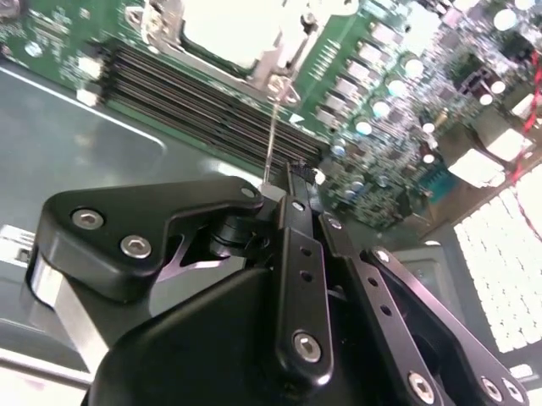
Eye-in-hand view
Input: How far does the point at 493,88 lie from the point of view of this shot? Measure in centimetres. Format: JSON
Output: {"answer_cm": 16.5}
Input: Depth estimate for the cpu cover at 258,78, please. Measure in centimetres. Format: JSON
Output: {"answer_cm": 18.3}
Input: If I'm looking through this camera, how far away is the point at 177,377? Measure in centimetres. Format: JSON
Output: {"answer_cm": 5.6}
